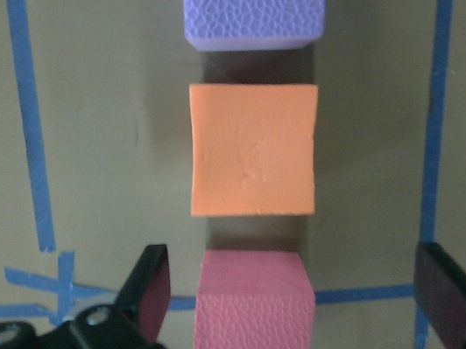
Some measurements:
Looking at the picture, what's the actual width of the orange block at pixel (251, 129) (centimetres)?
5.6 cm.
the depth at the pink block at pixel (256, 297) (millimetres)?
204 mm.
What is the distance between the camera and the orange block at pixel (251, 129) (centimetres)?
19.0 cm.
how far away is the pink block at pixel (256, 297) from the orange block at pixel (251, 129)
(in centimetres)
8.4 cm.
